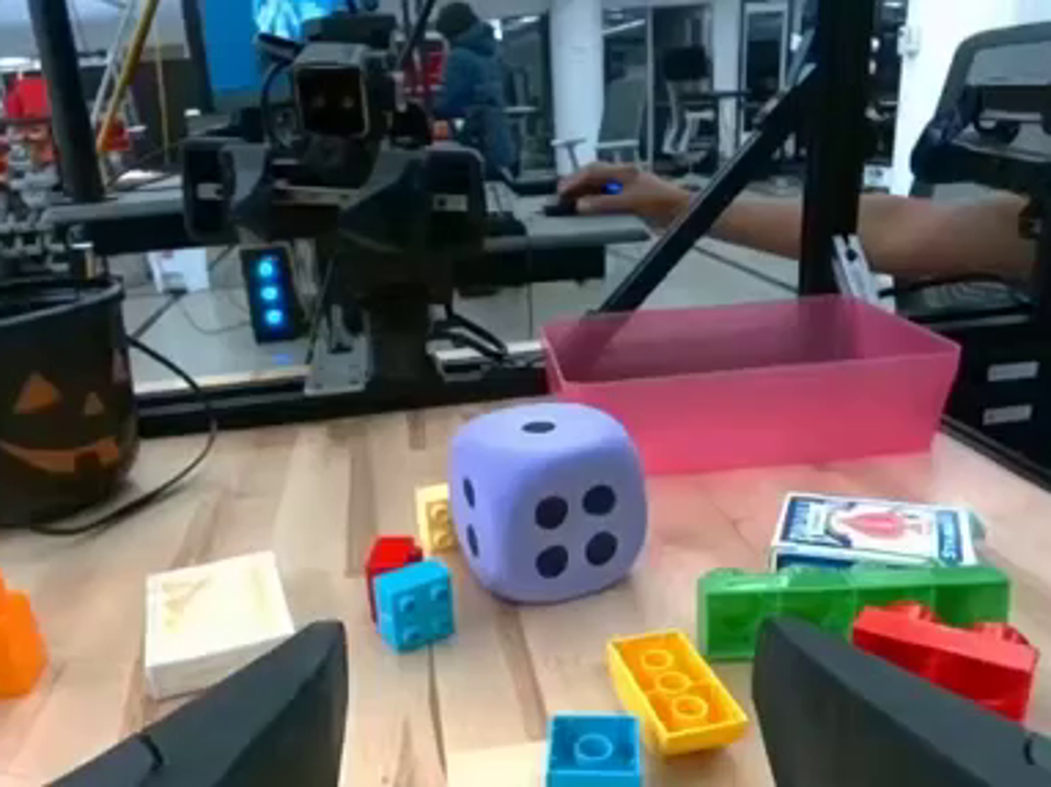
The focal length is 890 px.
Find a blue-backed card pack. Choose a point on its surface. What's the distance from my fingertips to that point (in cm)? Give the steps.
Where the fingertips would meet: at (559, 654), depth ~ 11.0 cm
Blue-backed card pack: at (838, 533), depth ~ 43.5 cm
Forward = object depth - fingertip depth = 43.5 - 11.0 = 32.5 cm
Right of the fingertips ~ 16.7 cm
Down from the fingertips ~ -0.2 cm
Distance = sqrt(forward**2 + right**2 + down**2) = sqrt(32.5**2 + 16.7**2 + (-0.2)**2) = 36.5 cm
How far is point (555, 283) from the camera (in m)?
1.175
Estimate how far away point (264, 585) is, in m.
0.434
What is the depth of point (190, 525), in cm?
55.4
